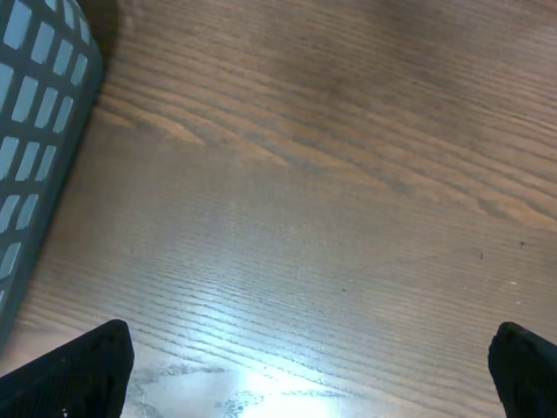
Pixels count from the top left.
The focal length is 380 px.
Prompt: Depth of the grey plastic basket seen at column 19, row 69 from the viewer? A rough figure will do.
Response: 20cm

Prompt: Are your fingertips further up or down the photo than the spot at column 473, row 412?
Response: up

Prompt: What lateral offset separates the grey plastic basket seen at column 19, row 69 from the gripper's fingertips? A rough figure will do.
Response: 16cm left

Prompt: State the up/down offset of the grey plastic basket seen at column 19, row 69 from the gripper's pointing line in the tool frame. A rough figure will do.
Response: 5cm up

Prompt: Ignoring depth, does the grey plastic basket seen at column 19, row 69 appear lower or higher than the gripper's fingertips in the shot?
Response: higher

